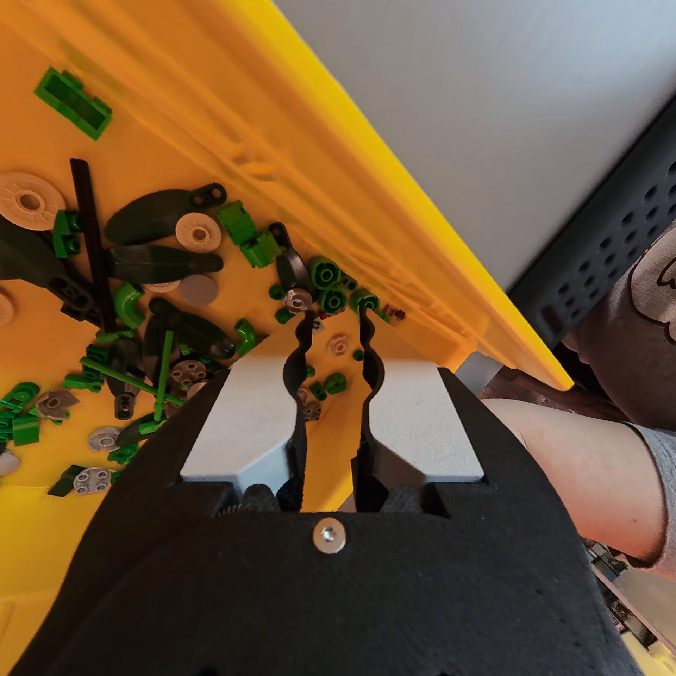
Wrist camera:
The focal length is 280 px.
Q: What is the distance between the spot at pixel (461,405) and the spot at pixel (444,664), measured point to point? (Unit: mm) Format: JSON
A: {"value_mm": 53}
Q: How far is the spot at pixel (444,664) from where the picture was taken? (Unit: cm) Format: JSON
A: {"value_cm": 3.8}
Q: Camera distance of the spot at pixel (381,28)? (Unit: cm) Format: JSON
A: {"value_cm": 11.6}
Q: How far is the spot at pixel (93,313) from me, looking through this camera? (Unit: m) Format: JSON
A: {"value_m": 0.119}
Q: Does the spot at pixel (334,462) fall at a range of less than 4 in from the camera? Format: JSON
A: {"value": false}
